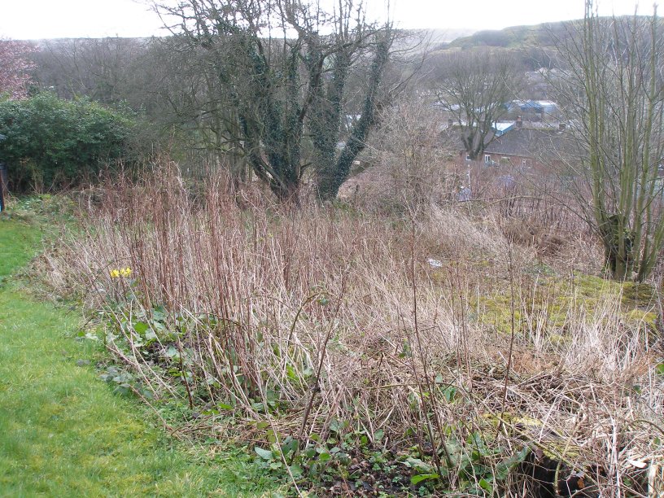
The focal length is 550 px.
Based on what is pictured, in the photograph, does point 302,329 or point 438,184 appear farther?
point 438,184

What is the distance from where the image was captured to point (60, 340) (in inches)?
203

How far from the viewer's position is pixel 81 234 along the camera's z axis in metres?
7.82

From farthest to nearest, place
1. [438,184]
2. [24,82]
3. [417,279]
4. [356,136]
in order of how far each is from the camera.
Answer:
[24,82] → [356,136] → [438,184] → [417,279]

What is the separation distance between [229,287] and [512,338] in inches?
87.8

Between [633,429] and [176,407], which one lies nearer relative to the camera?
[633,429]

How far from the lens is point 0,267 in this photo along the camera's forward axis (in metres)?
8.62

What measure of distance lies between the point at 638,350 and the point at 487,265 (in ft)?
14.7

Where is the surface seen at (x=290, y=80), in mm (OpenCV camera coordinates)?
(-1136, -4669, 15156)

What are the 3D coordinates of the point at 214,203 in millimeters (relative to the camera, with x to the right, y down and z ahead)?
(-998, -390, 4652)

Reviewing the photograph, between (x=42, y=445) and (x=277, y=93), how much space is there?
42.6ft

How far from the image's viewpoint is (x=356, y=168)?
17719 millimetres

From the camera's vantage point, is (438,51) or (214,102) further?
(438,51)

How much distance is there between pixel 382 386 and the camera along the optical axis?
345cm

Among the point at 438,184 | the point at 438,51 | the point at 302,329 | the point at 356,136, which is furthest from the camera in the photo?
the point at 438,51

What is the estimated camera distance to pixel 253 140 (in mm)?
15328

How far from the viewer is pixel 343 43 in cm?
1494

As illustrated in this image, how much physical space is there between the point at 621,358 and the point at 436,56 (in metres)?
33.2

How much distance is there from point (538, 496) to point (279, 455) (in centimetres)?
158

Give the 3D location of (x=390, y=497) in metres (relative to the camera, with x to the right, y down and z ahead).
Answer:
(0.34, 1.42, 3.14)

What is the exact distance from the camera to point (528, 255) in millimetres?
7434

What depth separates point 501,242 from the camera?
8602mm

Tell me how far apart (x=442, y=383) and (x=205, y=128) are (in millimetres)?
12834
